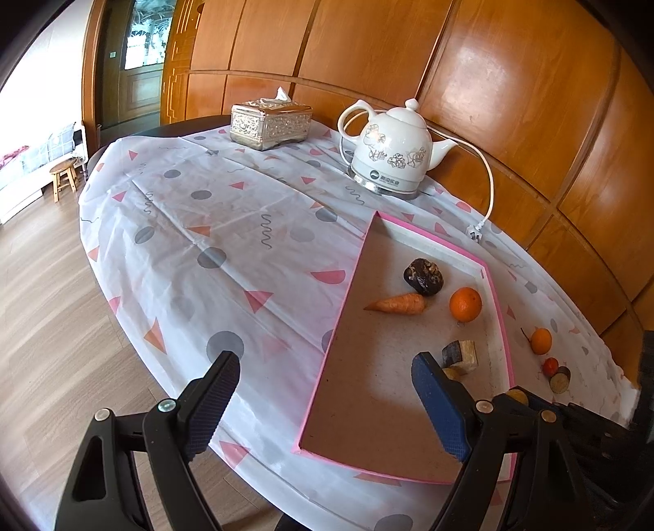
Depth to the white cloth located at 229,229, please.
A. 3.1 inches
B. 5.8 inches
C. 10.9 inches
C
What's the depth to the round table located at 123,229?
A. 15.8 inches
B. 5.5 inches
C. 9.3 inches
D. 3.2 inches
C
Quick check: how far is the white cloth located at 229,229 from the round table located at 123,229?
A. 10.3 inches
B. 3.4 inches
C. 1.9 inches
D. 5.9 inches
D
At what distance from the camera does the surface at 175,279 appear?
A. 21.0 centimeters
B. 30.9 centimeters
A
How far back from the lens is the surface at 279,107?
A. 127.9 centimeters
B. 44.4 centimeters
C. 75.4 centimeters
B
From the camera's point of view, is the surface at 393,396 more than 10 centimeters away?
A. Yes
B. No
A
